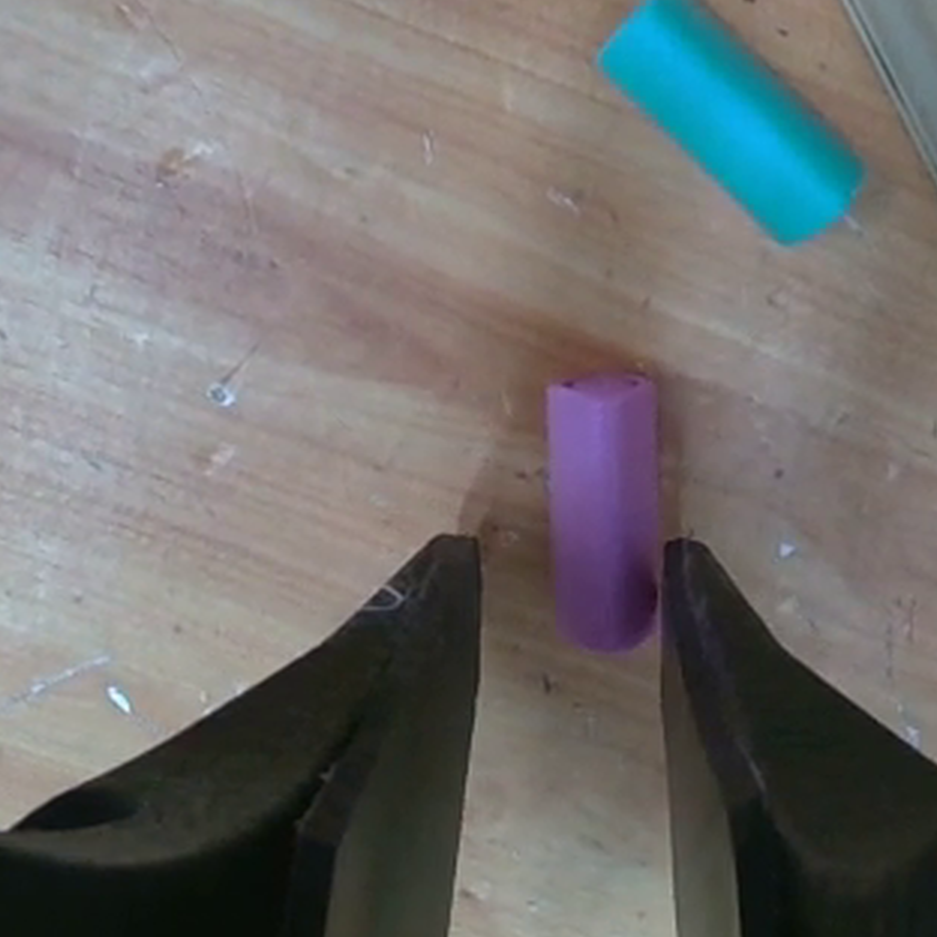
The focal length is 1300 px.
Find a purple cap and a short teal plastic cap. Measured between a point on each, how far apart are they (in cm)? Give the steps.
Purple cap: at (602, 412), depth ≈ 14.4 cm
Short teal plastic cap: at (683, 67), depth ≈ 13.5 cm
Difference across the image ≈ 3.7 cm
Depth difference = 14.4 - 13.5 = 0.9 cm
Distance = √(difference across the image² + depth difference²) = √(3.7² + 0.9²) = 3.8 cm
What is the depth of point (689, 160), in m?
0.146
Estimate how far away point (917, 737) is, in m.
0.164
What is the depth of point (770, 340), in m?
0.151
